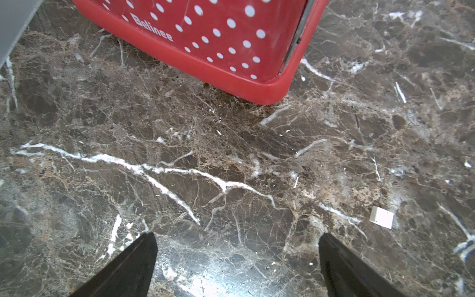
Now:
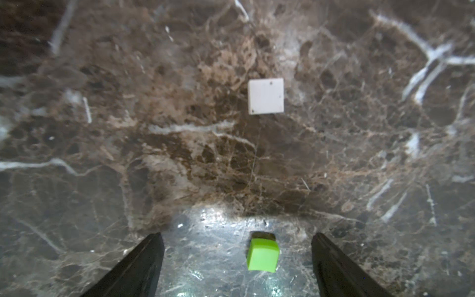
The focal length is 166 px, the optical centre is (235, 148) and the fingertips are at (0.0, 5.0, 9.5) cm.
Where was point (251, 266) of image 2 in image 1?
out of view
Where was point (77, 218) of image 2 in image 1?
[260, 229]
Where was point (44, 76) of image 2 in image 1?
[286, 162]
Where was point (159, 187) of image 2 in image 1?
[310, 235]
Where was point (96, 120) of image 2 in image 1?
[297, 188]
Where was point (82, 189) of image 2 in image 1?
[272, 216]
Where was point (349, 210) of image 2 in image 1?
out of view
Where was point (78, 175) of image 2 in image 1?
[275, 208]
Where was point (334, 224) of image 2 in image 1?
out of view
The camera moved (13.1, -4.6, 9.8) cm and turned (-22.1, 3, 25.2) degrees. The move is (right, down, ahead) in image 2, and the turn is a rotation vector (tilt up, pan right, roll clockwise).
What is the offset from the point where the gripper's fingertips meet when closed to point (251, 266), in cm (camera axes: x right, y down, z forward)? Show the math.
Same point in image 1: out of view, so can't triangulate
Depth by eye ≈ 10.6 cm
Right of the camera ≈ 1.0 cm
Down from the camera ≈ 7.0 cm
From the fingertips = (right, down, depth) - fingertips = (1.0, 7.0, 10.6) - (0.0, 5.0, 9.5) = (1.0, 2.0, 1.1) cm
Between the fingers? no
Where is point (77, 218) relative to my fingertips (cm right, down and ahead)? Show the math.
Same point in image 1: (260, 229)
Lens distortion: small
With the camera's turn undone = (260, 229) rotated by (22.1, -3, -25.2) degrees = (265, 147)
Parallax in x = 265 - 77 = 188 px
Pixels from centre = 265 - 235 = 30 px
Depth = (focal length * move right - pixels from centre * move ahead) / parallax = (166 * 13.1 - 30 * 9.8) / 188 = (2174.6 - 294) / 188 = 1880.6 / 188 = 10.0 cm
Right of the camera ≈ -9.6 cm
Down from the camera ≈ 4.0 cm
From the fingertips = (right, down, depth) - fingertips = (-9.6, 4.0, 10.0) - (0.0, 5.0, 9.5) = (-9.6, -1.0, 0.5) cm
Between the fingers? no
